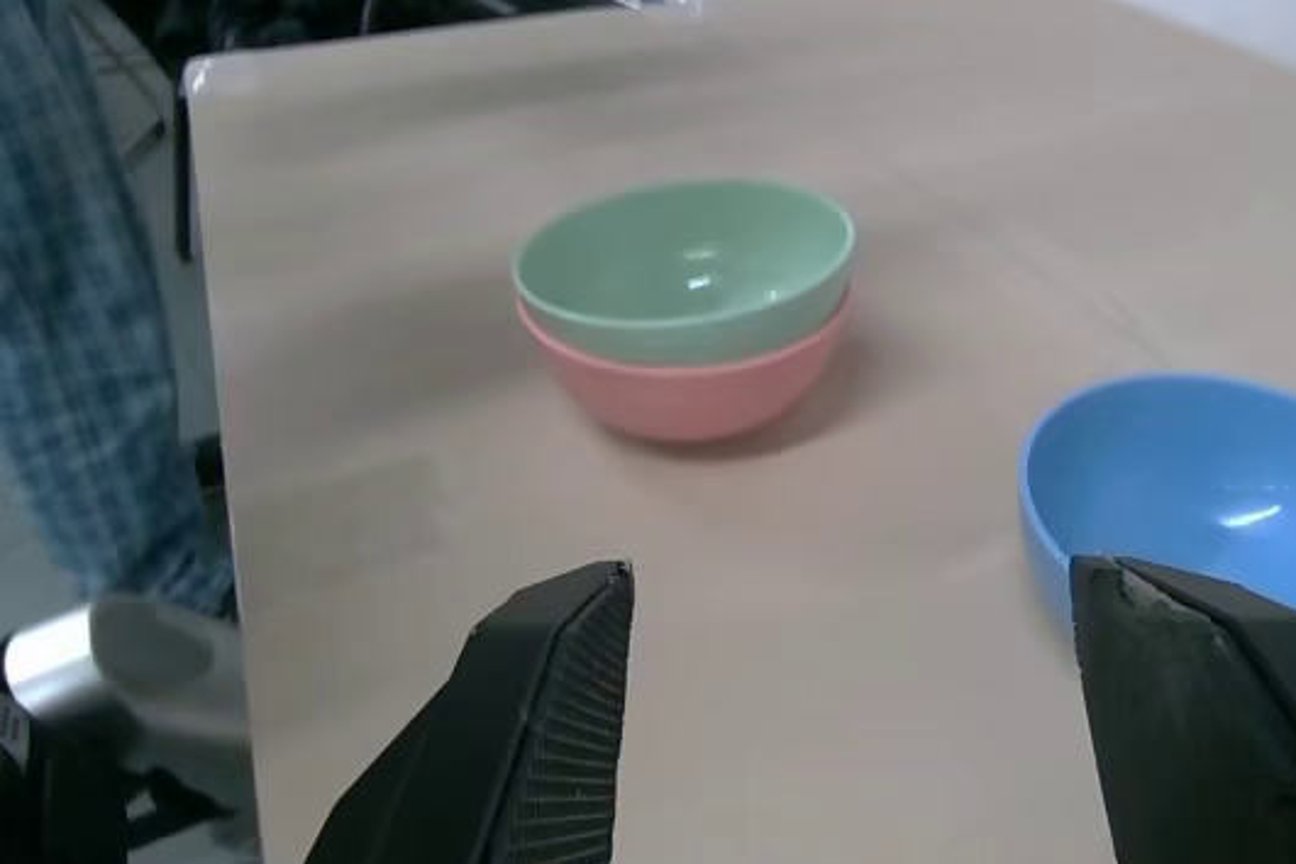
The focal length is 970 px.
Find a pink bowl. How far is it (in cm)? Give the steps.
Pixel: (687, 389)
Endpoints: (554, 373), (822, 367)
Size in pixels = sqrt((822 - 554)**2 + (373 - 367)**2) = 268 px
True size ~ 9.7 cm
Depth = focal length * true size / size in pixels = 970 * 9.7 / 268 = 35.1 cm
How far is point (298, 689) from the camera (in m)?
0.296
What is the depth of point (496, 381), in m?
0.407
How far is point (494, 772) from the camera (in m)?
0.064
